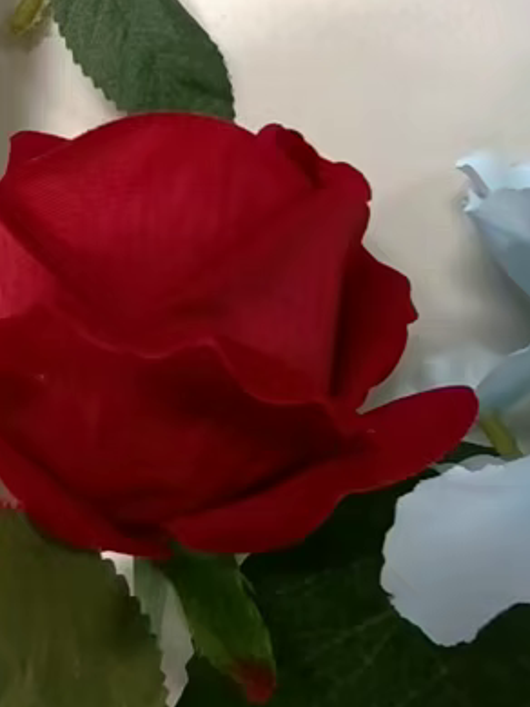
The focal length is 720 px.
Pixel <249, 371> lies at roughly 8 cm from the camera.
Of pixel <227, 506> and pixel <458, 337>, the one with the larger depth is pixel <458, 337>.
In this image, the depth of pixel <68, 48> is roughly 15 cm.
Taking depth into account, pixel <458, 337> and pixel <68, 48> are 11 cm apart.
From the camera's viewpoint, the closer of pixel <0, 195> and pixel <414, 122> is pixel <0, 195>.
